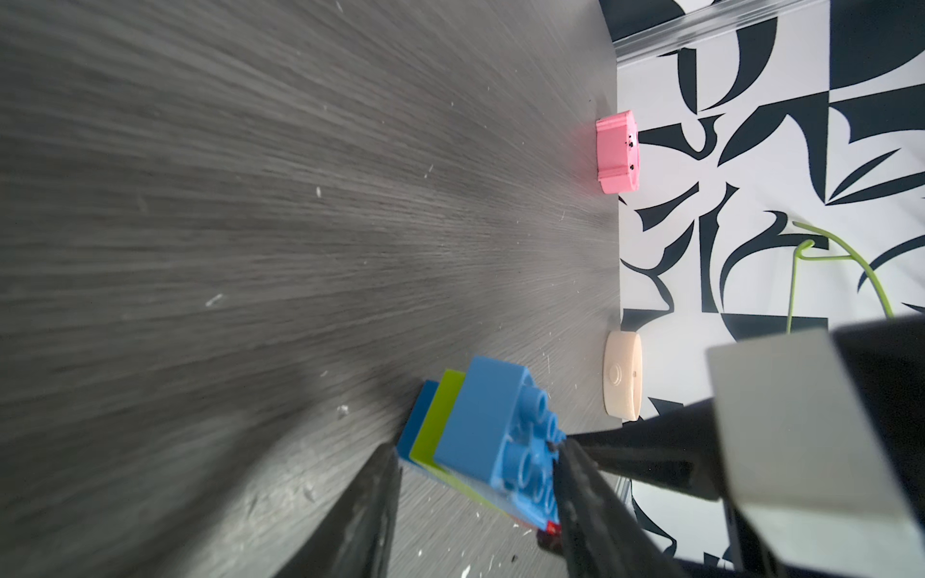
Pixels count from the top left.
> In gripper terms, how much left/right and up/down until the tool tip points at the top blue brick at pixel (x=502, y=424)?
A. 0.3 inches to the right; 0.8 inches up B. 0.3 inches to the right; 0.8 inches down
A
